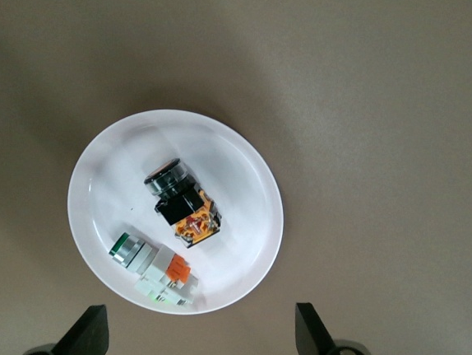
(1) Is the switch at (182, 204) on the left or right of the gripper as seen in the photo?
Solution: Left
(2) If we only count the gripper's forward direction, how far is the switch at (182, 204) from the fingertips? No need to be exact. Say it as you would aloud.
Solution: Ninety-one millimetres
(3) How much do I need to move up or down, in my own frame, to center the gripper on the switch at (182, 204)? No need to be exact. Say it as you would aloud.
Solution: Up forty-one millimetres
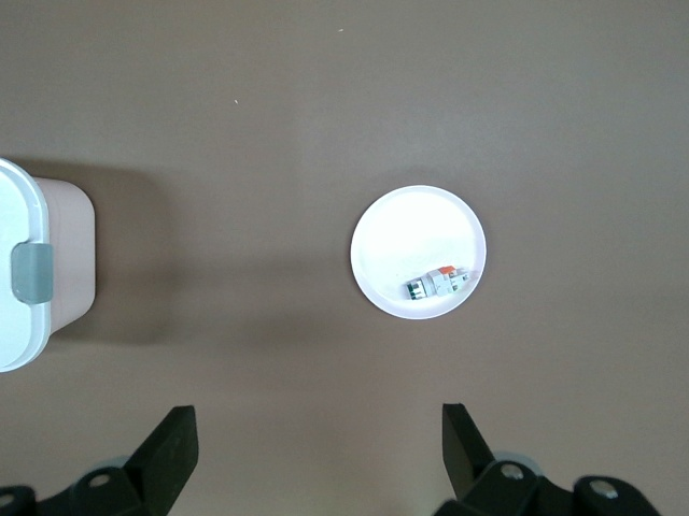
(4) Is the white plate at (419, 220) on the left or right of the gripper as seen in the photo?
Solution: Right
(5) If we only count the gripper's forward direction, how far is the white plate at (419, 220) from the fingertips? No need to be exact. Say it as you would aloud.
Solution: Four hundred twenty-one millimetres
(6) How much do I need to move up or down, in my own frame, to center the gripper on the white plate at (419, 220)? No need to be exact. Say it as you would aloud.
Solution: Up sixty-five millimetres
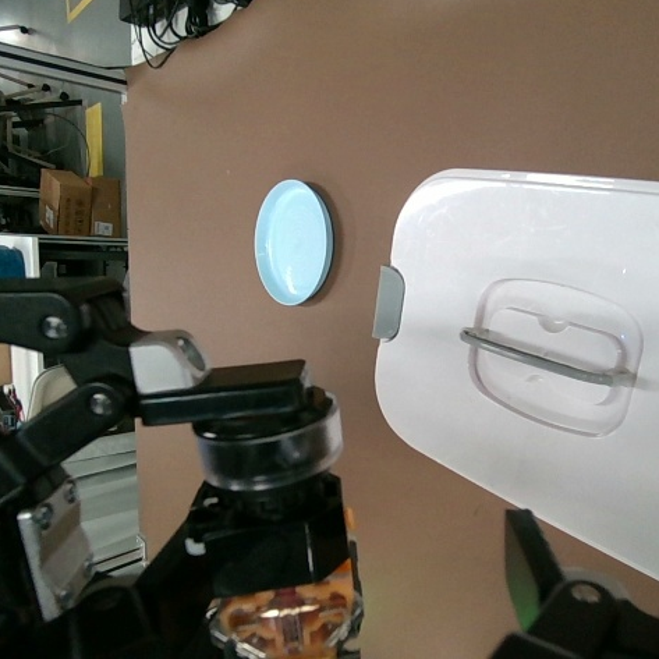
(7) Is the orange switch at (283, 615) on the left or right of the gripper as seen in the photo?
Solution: Left
